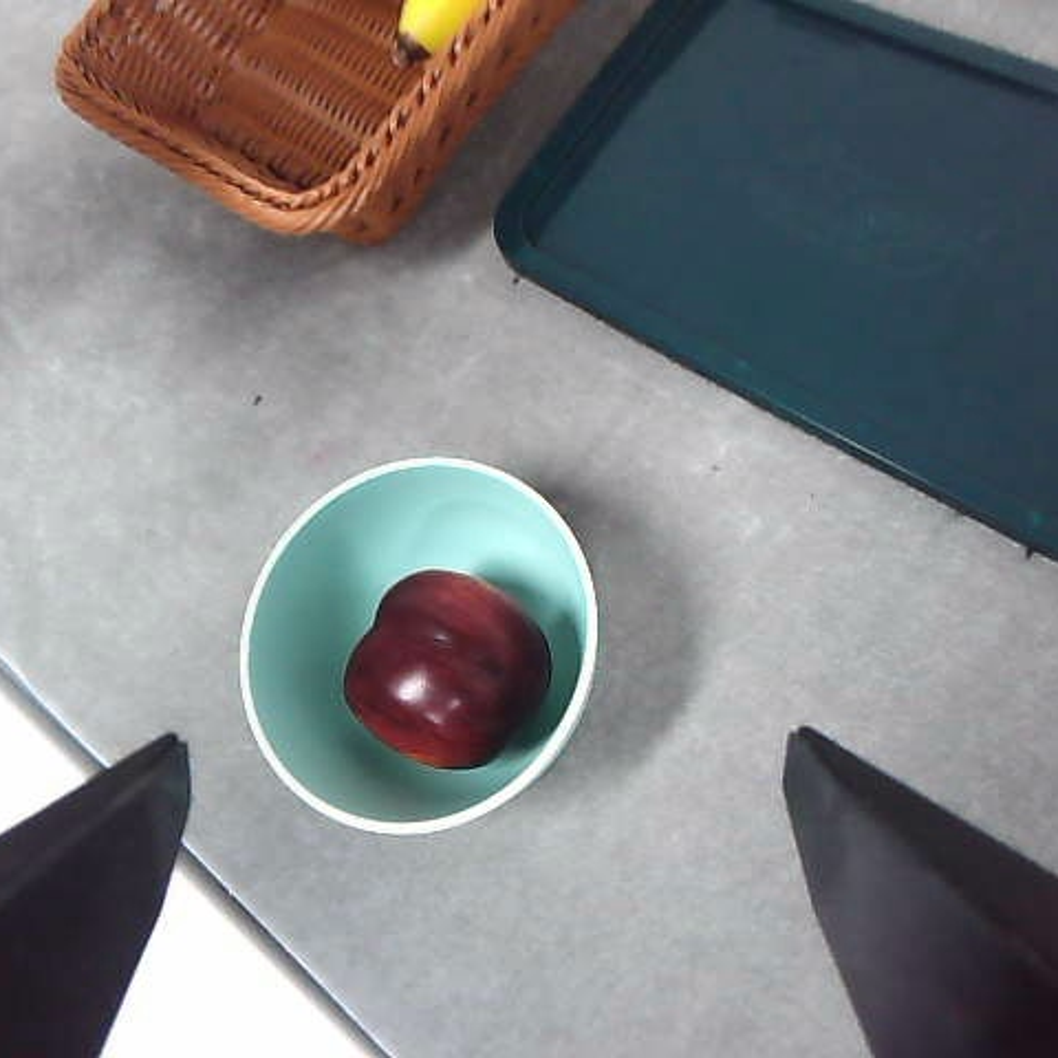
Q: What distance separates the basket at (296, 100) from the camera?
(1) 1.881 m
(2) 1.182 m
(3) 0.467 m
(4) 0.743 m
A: 3
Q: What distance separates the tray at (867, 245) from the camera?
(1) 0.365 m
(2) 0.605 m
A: 1
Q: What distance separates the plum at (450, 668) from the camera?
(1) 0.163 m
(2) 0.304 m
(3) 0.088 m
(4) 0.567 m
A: 2
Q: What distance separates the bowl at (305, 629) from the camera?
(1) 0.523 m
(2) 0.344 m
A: 2
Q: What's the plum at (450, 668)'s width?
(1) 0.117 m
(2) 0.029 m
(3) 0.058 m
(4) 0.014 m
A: 3
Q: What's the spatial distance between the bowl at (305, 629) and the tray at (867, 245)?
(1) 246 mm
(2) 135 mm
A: 1
